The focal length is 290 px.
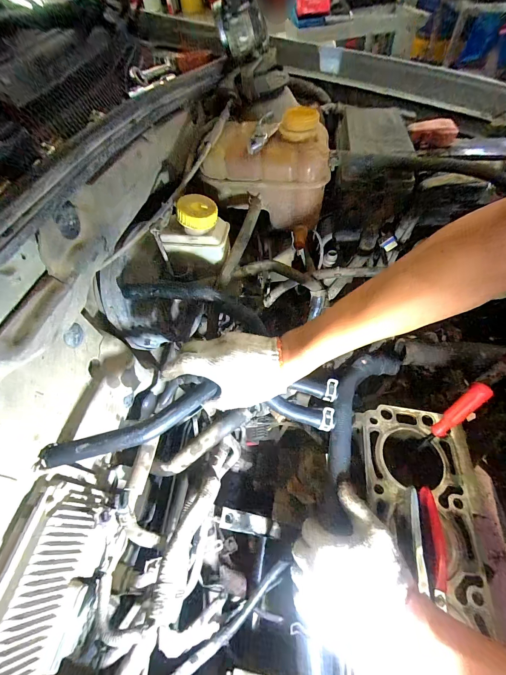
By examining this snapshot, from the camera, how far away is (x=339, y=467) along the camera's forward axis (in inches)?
15.74

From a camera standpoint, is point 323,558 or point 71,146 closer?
point 71,146

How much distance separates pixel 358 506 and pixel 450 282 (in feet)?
0.910

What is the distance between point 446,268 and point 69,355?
428mm

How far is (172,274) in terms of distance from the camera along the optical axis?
0.426m

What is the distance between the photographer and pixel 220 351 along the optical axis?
13.25 inches

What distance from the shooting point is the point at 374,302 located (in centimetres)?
32.5

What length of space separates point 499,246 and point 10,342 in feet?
1.384

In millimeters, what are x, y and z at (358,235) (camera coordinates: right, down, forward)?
(187, -181, 517)

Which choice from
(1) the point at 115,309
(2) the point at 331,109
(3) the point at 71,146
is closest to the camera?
(3) the point at 71,146

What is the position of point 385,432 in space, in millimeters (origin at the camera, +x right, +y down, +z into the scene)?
(194, 140, 428)

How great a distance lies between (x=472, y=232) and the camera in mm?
276

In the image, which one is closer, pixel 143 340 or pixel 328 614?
pixel 328 614

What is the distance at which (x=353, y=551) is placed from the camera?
315 millimetres

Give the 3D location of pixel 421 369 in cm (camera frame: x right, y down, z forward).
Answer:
(28.4, 5.4, 49.1)

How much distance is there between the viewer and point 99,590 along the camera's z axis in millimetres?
343

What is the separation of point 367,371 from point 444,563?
0.850ft

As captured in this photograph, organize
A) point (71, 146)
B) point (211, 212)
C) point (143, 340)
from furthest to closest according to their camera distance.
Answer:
1. point (143, 340)
2. point (211, 212)
3. point (71, 146)

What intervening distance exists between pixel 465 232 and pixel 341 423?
0.286 metres

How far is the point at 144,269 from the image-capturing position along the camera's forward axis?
426 millimetres

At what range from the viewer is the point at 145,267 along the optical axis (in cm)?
42.6

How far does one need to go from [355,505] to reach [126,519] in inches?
11.67
